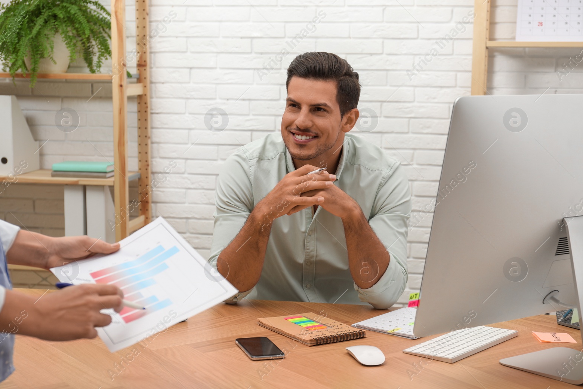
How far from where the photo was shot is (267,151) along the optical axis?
1.72m

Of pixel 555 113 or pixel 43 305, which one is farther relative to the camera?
pixel 555 113

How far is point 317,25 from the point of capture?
2.43 m

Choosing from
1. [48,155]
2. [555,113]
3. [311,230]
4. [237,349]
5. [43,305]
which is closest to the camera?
[43,305]

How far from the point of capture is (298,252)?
1632 mm

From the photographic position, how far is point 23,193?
2672 millimetres

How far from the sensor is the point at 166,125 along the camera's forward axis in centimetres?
259

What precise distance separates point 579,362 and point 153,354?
2.66 feet

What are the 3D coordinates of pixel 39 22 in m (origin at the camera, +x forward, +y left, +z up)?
(2.21, 1.07, 0.73)

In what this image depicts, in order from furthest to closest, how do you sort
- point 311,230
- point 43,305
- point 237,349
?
point 311,230 > point 237,349 > point 43,305

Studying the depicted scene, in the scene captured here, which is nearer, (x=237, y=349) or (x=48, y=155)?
(x=237, y=349)

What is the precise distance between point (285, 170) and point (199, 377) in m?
0.89

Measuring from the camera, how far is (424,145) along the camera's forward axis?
246 cm

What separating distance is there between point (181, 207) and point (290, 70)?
3.79 feet

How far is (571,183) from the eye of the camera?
87 centimetres

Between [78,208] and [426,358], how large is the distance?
1881 mm

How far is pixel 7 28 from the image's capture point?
221 centimetres

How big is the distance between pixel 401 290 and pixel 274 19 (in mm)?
1552

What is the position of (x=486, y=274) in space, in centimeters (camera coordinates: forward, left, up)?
(88, -33, -14)

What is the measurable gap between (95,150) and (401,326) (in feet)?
6.39

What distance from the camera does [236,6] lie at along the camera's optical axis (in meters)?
2.48

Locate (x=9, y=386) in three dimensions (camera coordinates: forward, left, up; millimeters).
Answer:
(882, 480, -327)

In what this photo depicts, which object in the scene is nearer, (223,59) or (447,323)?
(447,323)
